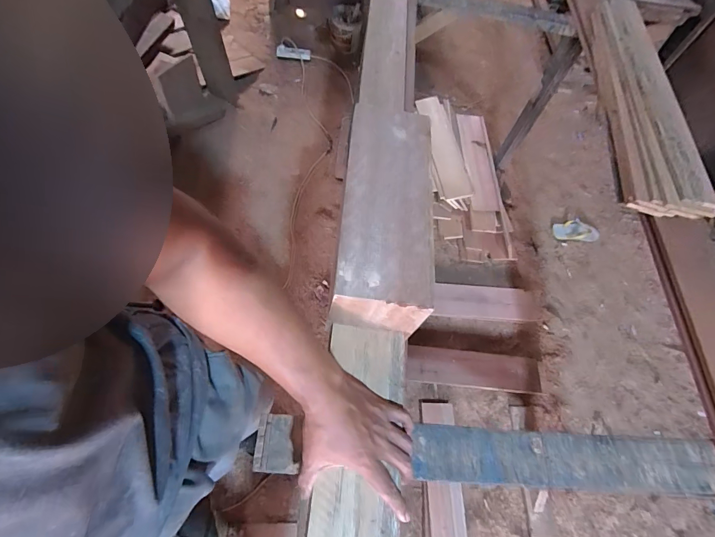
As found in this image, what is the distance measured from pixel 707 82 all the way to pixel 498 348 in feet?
5.147

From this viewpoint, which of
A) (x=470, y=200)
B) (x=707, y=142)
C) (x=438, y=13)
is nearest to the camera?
(x=438, y=13)

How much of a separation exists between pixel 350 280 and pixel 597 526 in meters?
1.338

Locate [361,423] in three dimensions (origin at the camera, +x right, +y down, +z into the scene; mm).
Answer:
(4, 184, 437)

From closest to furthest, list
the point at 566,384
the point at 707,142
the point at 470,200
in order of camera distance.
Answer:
the point at 566,384 → the point at 470,200 → the point at 707,142

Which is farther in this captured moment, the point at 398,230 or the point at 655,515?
the point at 655,515

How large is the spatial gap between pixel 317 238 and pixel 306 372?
3.911 feet

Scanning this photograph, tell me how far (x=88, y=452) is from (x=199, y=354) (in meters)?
0.262

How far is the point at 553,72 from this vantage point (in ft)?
4.143

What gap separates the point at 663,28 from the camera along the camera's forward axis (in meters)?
1.662

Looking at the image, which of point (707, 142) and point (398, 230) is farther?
point (707, 142)

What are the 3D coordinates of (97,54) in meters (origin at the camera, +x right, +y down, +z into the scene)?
(-0.737, -0.606, 1.040)

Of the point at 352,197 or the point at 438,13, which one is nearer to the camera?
the point at 352,197

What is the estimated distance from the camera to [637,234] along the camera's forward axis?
1650 mm

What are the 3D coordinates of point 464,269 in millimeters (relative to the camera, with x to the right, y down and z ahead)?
(454, 5, 1566)

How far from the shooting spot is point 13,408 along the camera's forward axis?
6.48 inches

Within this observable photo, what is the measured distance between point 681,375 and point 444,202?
1122 millimetres

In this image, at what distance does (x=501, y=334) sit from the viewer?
146.9 cm

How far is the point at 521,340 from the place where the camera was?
146.1 centimetres

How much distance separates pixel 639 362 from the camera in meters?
1.440

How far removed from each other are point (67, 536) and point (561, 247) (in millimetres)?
1828

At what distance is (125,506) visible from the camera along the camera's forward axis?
11.50 inches

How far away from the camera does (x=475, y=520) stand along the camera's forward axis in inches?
46.50
